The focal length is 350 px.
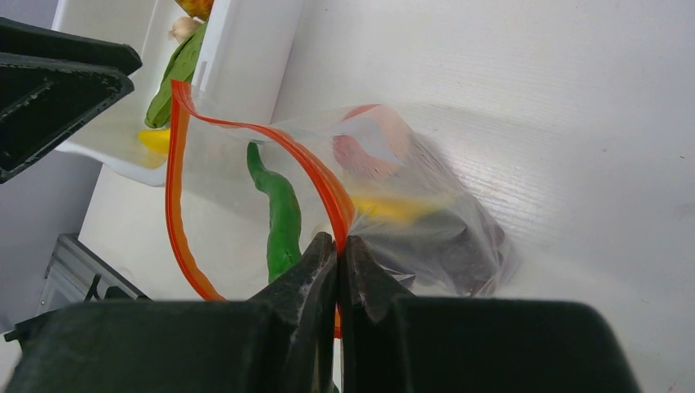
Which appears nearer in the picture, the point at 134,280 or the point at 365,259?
the point at 365,259

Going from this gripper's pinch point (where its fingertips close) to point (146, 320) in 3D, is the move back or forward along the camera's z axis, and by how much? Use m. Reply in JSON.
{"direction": "back", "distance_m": 0.116}

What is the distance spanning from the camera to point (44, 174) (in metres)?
0.616

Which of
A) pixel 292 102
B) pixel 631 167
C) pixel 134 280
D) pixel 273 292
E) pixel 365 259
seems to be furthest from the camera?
pixel 134 280

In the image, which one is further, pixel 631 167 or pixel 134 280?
pixel 134 280

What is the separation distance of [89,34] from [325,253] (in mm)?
564

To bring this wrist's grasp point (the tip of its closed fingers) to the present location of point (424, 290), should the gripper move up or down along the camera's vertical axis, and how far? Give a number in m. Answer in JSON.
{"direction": "down", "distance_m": 0.072}

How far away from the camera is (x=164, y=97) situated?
50.6cm

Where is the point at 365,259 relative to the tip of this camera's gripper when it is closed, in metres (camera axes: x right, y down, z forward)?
(0.009, 0.002, -0.040)

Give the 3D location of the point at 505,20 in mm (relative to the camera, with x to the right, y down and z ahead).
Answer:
(162, -176, 353)

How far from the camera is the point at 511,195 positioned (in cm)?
33.4

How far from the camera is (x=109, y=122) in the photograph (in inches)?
20.91

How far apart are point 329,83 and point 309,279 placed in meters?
0.380

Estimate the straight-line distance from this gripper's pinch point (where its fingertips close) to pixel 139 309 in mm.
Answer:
117

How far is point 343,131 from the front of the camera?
41.2 centimetres

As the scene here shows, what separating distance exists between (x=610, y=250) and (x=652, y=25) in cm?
19.6

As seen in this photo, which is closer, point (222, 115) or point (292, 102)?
point (222, 115)

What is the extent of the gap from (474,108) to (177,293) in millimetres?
471

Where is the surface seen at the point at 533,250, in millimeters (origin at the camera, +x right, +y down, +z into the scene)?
(172, 51, 321)

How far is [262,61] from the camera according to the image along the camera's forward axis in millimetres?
402

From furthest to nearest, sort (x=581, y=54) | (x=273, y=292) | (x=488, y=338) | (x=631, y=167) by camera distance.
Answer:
(x=581, y=54) → (x=631, y=167) → (x=273, y=292) → (x=488, y=338)

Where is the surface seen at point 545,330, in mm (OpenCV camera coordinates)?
(18, 12, 32)

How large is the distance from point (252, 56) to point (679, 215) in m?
0.415

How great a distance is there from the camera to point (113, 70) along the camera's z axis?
0.648 feet

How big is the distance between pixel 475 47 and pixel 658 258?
0.249 meters

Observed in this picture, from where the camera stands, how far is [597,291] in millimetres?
297

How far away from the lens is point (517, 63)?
1.130 ft
